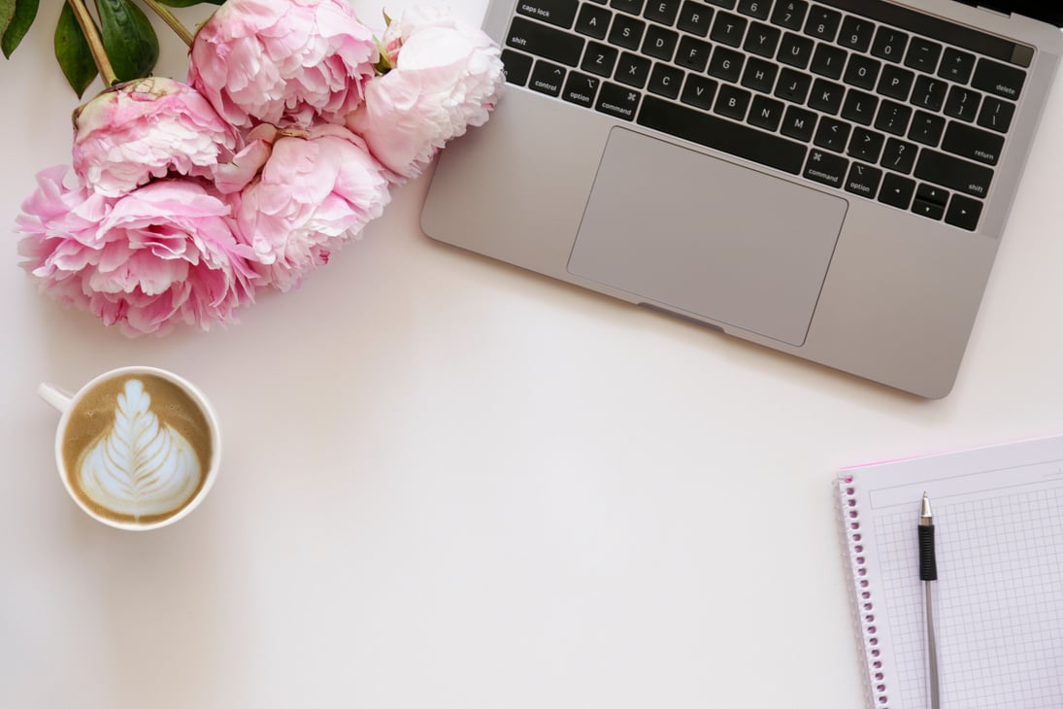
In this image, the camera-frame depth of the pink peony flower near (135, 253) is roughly 24.6 in.
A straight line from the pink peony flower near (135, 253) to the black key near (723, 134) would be 12.4 in long.
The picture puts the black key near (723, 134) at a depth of 27.4 in.
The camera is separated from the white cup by 25.7 in.
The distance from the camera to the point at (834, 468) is 28.4 in.
